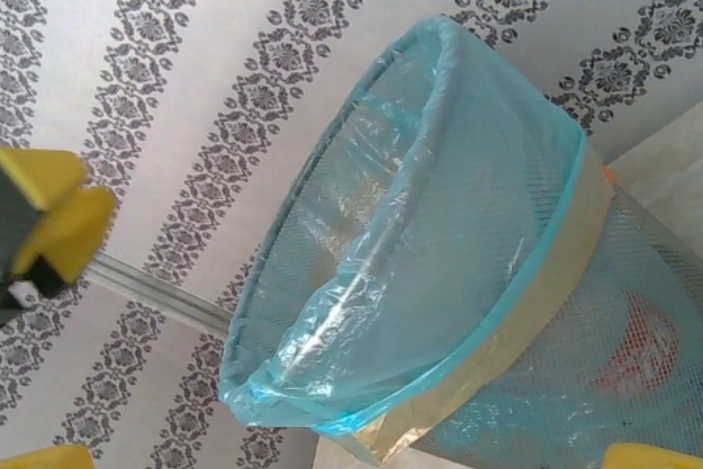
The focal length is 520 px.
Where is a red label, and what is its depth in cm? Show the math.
Location: (642, 364)
Edges: (625, 396), (659, 311)
Apparent span = √((659 - 625)² + (396 - 311)²) = 92 px
Actual span ≈ 5.0 cm
Distance = focal length × actual span / apparent span = 520 × 5.0 / 92 = 28.3 cm
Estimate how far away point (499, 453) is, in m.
0.299
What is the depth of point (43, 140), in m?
0.684
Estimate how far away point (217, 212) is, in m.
0.736
